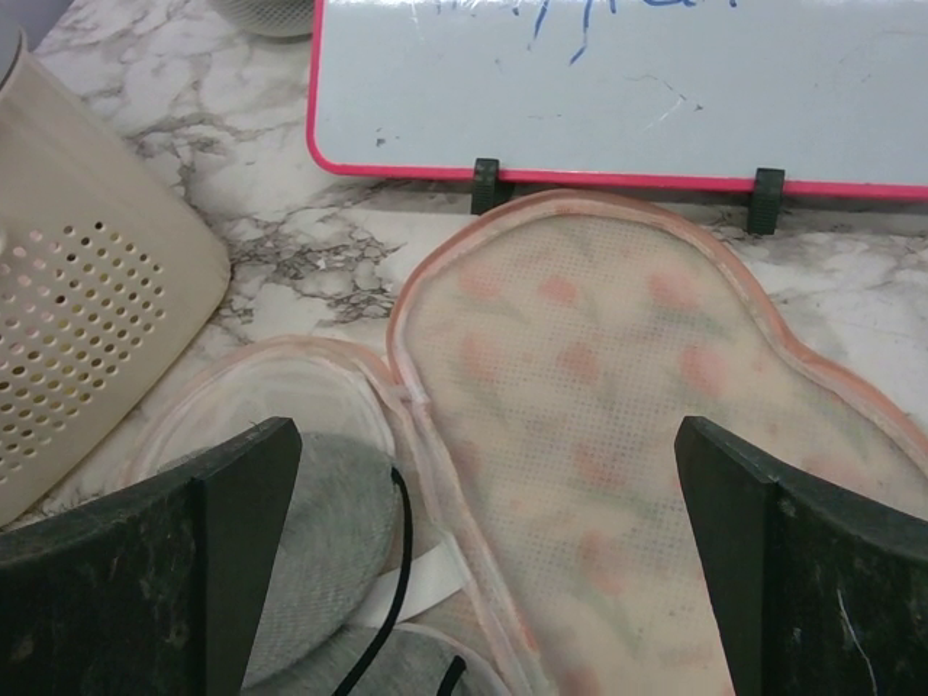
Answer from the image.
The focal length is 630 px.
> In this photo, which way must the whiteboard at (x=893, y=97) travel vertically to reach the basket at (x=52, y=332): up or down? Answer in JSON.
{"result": "down"}
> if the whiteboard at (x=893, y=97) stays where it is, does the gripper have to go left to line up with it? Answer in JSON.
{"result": false}
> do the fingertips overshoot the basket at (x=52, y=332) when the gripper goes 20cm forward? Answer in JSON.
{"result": true}
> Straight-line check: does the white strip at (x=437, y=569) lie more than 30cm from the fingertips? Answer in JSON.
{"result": false}
